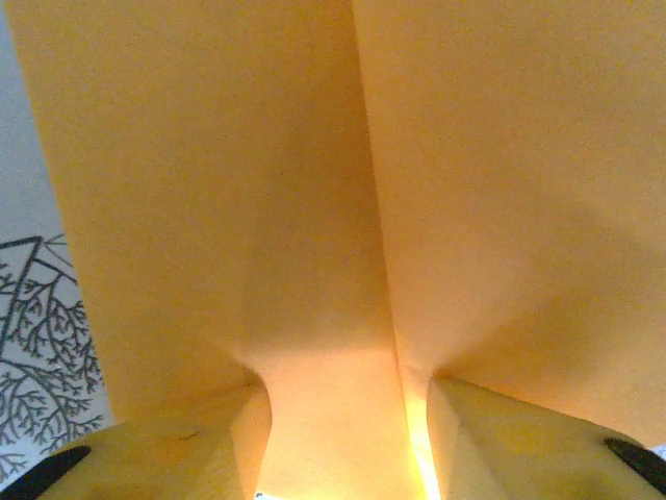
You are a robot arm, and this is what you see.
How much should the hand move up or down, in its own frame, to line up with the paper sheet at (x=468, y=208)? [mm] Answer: up: 44
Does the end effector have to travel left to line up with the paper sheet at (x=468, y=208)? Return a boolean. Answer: False
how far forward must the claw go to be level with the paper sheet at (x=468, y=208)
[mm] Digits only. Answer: 7
